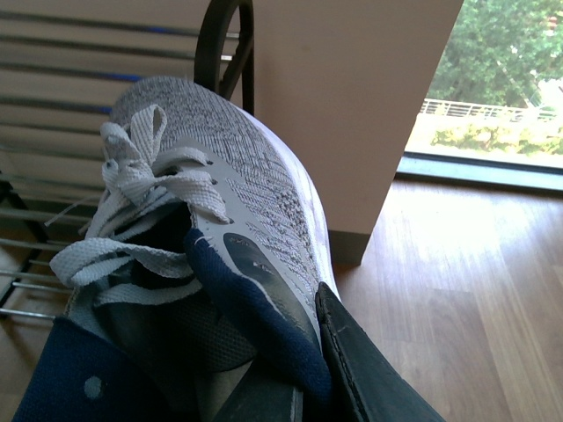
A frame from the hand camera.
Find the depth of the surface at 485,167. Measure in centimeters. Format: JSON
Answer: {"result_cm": 98.8}
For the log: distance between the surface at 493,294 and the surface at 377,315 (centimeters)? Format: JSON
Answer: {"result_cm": 26.1}
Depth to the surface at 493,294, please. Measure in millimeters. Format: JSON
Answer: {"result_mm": 715}
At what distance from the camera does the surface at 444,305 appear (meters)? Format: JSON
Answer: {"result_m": 0.686}
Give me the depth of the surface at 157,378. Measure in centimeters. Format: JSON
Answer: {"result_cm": 11.2}
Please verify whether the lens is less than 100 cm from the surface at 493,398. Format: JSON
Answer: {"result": true}
